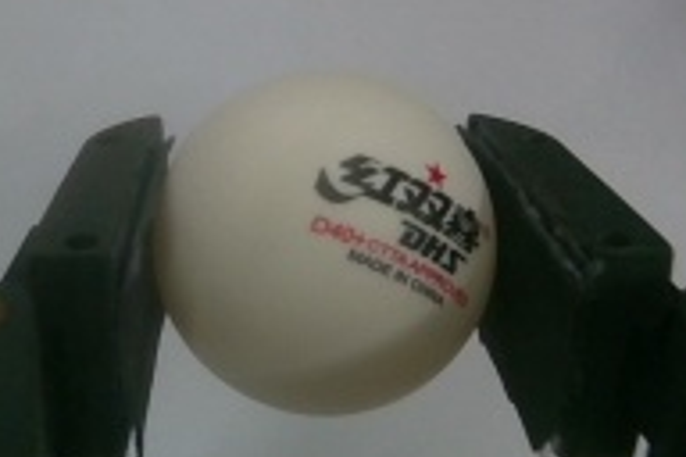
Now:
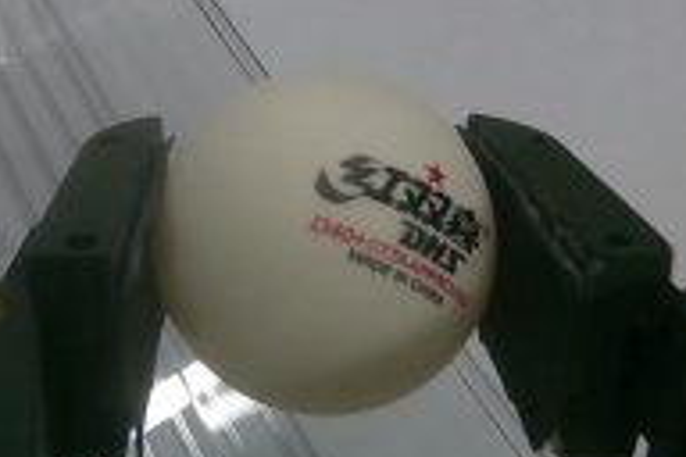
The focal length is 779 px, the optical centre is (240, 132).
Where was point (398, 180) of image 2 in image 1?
on the gripper
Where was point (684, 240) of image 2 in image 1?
hidden
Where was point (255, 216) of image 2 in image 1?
moved
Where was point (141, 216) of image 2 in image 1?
on the gripper
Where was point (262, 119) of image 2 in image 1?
moved
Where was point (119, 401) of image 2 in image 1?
on the gripper
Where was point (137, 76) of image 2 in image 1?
out of view
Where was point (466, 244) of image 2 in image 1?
on the gripper
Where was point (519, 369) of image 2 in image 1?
on the gripper
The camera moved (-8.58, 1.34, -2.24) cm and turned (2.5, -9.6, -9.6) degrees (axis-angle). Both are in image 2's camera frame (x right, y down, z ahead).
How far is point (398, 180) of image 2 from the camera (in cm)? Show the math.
Same point in image 1: it moves with the camera, so can't triangulate
Depth by eye ≈ 7.2 cm
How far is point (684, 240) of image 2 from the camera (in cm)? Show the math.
Same point in image 1: hidden, so can't triangulate
Depth by eye ≈ 25.2 cm
